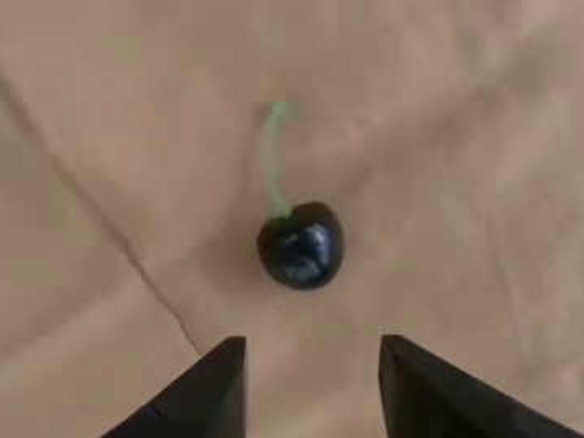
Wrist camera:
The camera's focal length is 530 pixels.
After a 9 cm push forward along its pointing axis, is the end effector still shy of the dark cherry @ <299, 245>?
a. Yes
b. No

b.

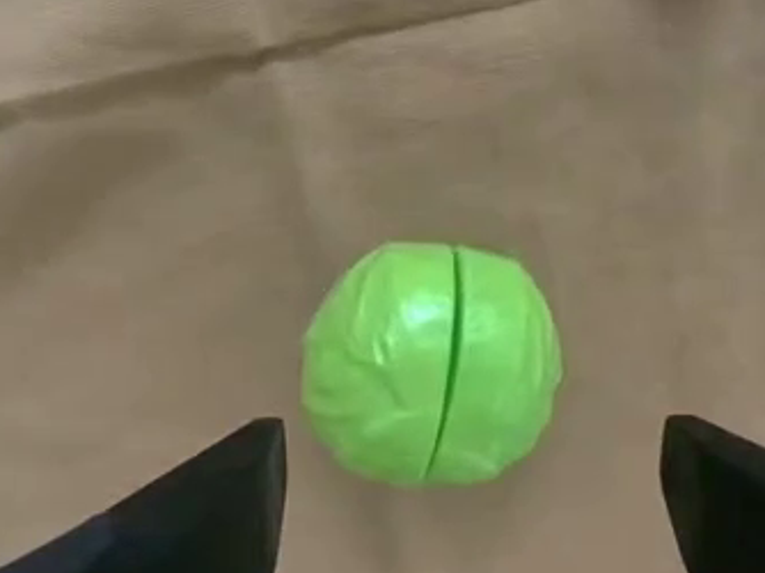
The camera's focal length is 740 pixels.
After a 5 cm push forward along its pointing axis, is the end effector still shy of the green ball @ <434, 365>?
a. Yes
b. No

b.

